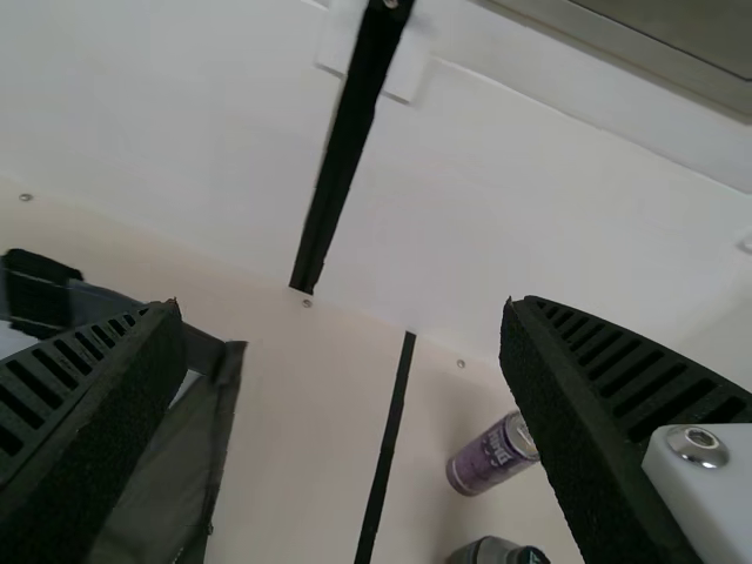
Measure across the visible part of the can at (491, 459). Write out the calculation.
True span: about 5.6 cm
Edge pixels: (479, 438), (503, 481)
Span in the image = sqrt((503 - 479)^2 + (481 - 438)^2) = 49 px
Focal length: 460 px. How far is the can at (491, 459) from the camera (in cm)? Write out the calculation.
Distance from the camera = focal length * true span / span in the image = 460 * 5.6 / 49 = 52.6 cm
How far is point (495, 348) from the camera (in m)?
0.717
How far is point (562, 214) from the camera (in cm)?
52.3
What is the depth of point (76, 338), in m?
0.092
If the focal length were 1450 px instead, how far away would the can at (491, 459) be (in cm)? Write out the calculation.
Distance from the camera = focal length * true span / span in the image = 1450 * 5.6 / 49 = 165.7 cm
